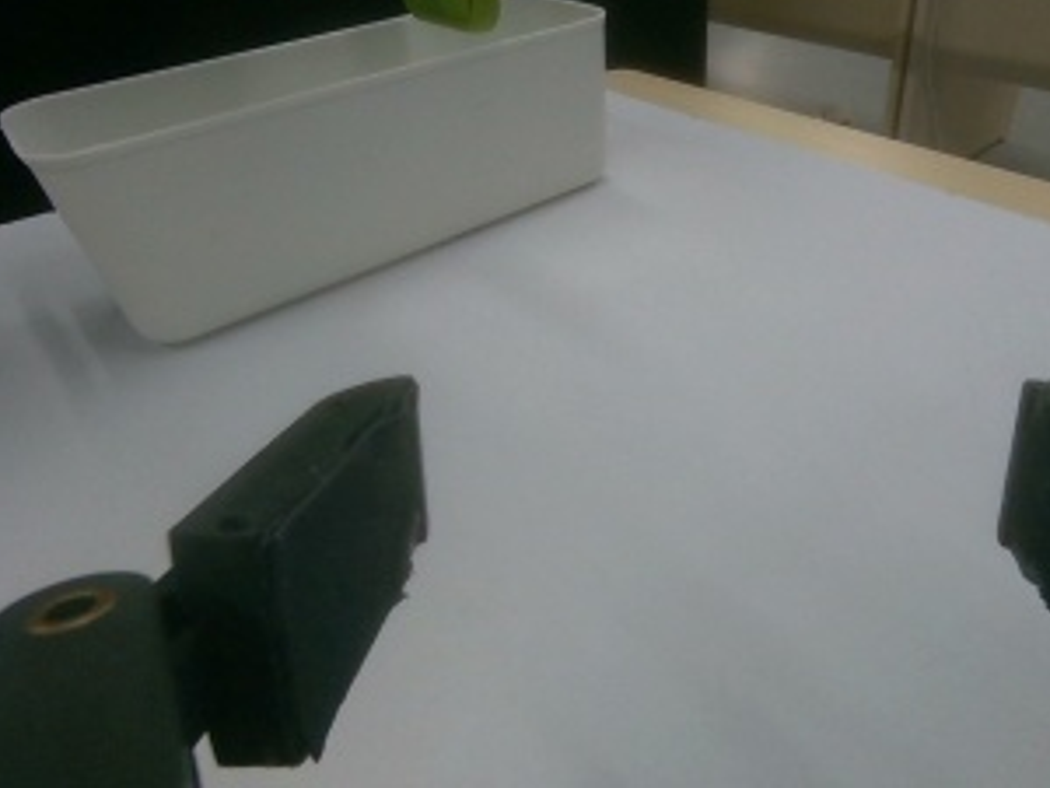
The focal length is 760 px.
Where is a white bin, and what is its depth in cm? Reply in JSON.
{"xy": [250, 173], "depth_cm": 32.6}
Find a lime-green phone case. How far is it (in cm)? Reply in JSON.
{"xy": [467, 5], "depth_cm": 36.4}
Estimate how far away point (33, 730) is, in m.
0.046
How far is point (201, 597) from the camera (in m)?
0.061
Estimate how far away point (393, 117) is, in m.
0.354
